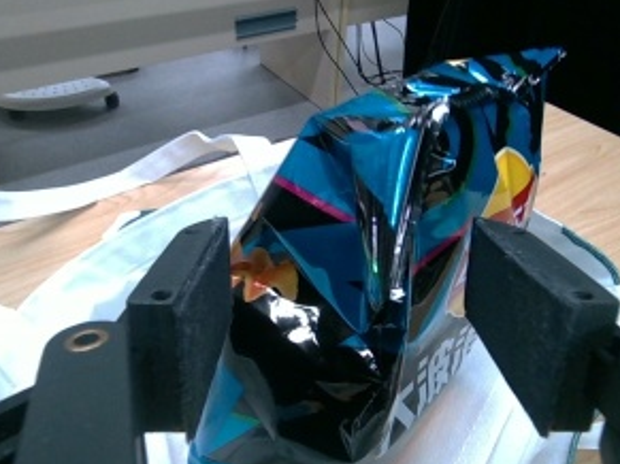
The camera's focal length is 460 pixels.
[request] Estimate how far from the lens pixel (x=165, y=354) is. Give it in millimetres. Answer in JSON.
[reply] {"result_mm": 71}
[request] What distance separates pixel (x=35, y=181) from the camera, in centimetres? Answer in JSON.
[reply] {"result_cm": 137.1}
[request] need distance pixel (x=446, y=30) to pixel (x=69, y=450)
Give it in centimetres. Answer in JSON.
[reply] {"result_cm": 150.6}
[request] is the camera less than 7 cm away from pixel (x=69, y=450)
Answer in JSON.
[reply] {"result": true}
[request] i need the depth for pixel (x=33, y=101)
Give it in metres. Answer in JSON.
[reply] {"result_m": 1.514}
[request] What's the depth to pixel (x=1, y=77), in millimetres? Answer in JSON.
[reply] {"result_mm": 1121}
